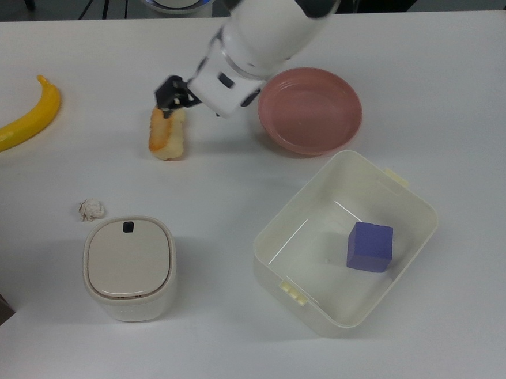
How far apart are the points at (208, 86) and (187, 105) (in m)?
0.14
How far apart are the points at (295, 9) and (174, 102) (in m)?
0.28
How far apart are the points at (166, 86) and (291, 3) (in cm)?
25.7
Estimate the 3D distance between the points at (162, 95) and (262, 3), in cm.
25.3
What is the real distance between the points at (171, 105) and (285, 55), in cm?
22.7
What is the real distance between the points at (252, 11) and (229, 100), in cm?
11.0
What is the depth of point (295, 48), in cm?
56.5
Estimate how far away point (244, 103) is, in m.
0.79
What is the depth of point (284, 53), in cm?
57.0
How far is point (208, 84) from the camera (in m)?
0.61
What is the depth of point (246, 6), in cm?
54.7
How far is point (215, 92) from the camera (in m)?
0.61
